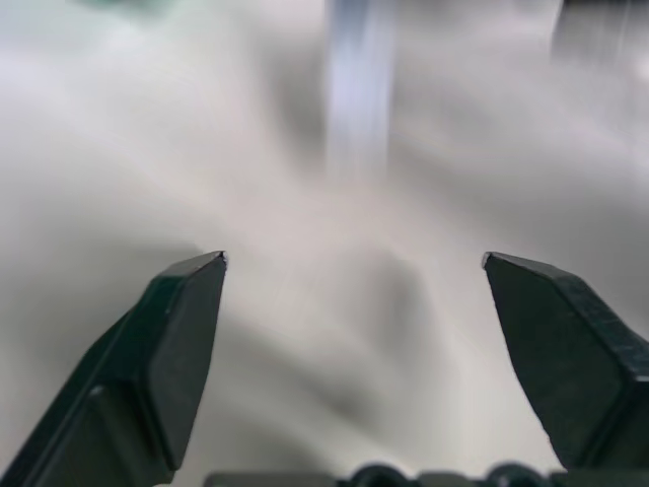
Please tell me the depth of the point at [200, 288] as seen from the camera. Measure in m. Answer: 0.080
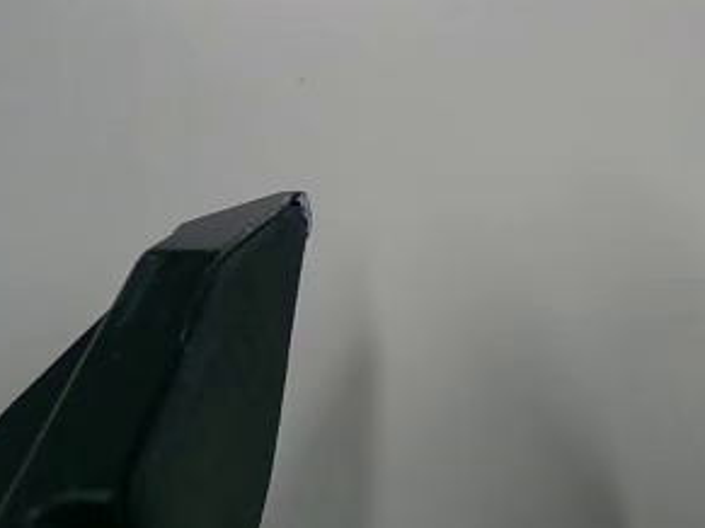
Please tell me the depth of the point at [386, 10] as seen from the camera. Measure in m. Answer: 0.209
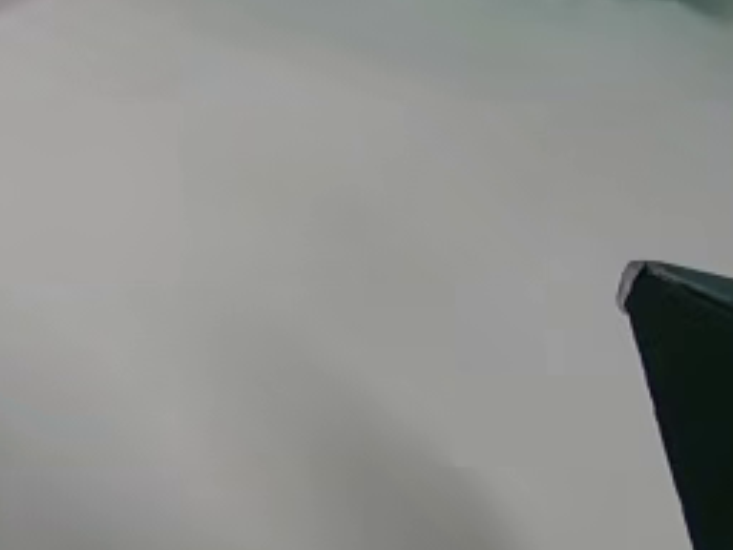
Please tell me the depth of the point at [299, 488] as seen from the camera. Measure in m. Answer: 0.157
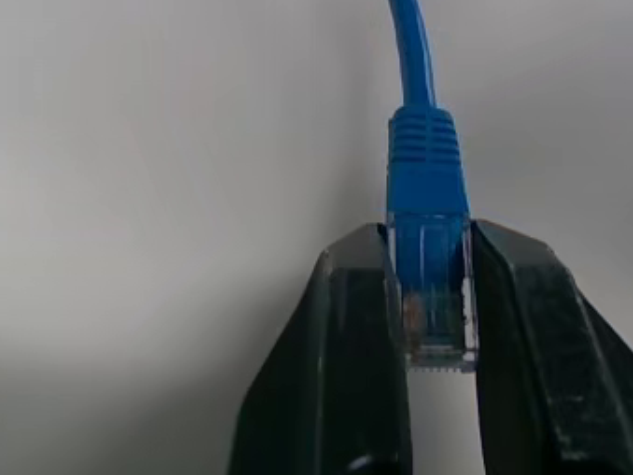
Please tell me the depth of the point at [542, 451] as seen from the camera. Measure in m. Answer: 0.061
